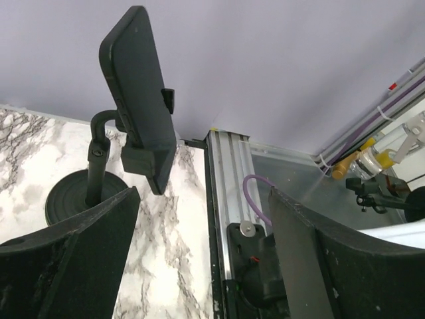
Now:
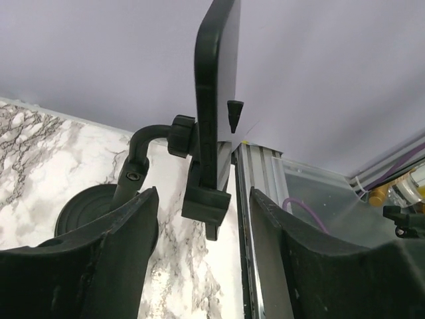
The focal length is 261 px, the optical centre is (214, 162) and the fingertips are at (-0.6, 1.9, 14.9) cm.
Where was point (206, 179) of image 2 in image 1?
[133, 141]
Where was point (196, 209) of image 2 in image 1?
[133, 164]
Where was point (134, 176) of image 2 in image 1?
[98, 152]
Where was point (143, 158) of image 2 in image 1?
[103, 137]
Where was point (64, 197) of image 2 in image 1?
[52, 181]
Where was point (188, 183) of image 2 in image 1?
[125, 147]
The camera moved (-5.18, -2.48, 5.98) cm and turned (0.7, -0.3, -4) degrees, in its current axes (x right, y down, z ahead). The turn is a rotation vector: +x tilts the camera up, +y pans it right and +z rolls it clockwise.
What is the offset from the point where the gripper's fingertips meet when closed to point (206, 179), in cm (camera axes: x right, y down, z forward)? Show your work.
In image 1: (133, 141)
Lens distortion: small
Without the rotation = (133, 141) rotated by (-0.7, 0.3, 4) degrees = (136, 139)
Parallax in x = 136 - 206 = -70 px
Pixels from centre = 136 - 214 = -78 px
Depth = (focal length × move right - pixels from centre × move ahead) / parallax = (261 × (-5.18) - (-78) × 5.98) / (-70) = (-1351.98 - (-466.44)) / (-70) = -885.54 / (-70) = 12.7 cm
Right of the camera = (x - centre x) × depth / focal length = (206 - 214) × 12.7 / 261 = -0.4 cm
Down from the camera = (y - centre y) × depth / focal length = (179 - 162) × 12.7 / 261 = 0.8 cm
Offset = (right, down, depth) - fingertips = (-0.4, 0.8, 12.7) - (-0.6, 1.9, 14.9) = (0.2, -1.1, -2.2) cm
Between the fingers? no
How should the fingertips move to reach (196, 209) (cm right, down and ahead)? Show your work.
In image 1: (133, 164)
Lens distortion: small
Without the rotation = (133, 164) rotated by (-0.7, 0.3, 4) degrees = (134, 162)
Parallax in x = 134 - 196 = -62 px
Pixels from centre = 134 - 214 = -80 px
Depth = (focal length × move right - pixels from centre × move ahead) / parallax = (261 × (-5.18) - (-80) × 5.98) / (-62) = (-1351.98 - (-478.4)) / (-62) = -873.58 / (-62) = 14.1 cm
Right of the camera = (x - centre x) × depth / focal length = (196 - 214) × 14.1 / 261 = -1.0 cm
Down from the camera = (y - centre y) × depth / focal length = (209 - 162) × 14.1 / 261 = 2.5 cm
Offset = (right, down, depth) - fingertips = (-1.0, 2.5, 14.1) - (-0.6, 1.9, 14.9) = (-0.4, 0.6, -0.8) cm
Between the fingers? yes
